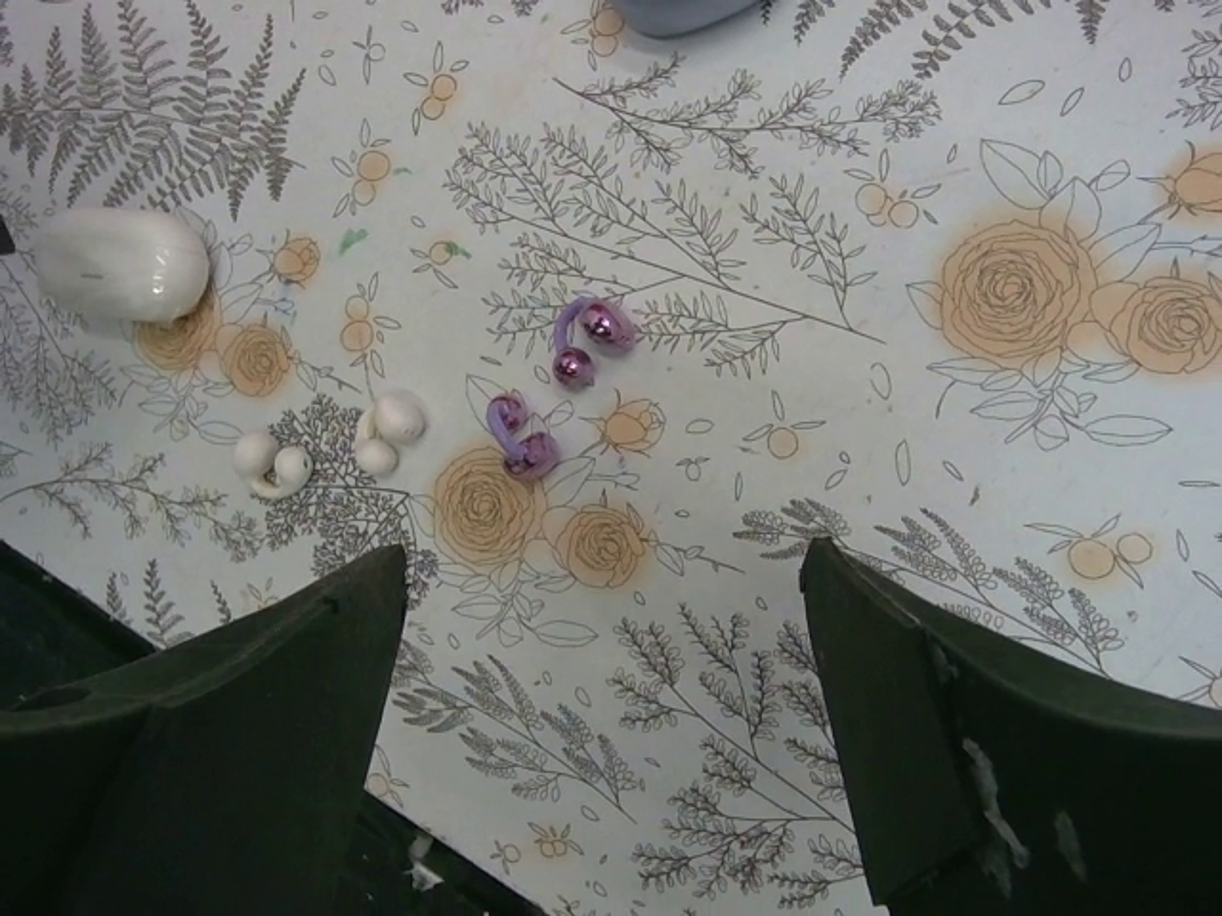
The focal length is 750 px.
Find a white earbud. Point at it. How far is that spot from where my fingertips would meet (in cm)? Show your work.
Where the fingertips would meet: pixel (604, 563), depth ≈ 14.9 cm
White earbud: pixel (396, 415), depth ≈ 24.7 cm
Ahead = object depth − fingertip depth = 24.7 − 14.9 = 9.8 cm
Right of the fingertips ≈ -7.0 cm
Down from the fingertips ≈ -3.6 cm
Straight-line distance = √(ahead² + right² + down²) = √(9.8² + (-7.0)² + (-3.6)²) = 12.6 cm
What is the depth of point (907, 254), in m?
0.219
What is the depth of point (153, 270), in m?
0.260
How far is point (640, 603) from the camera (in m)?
0.235
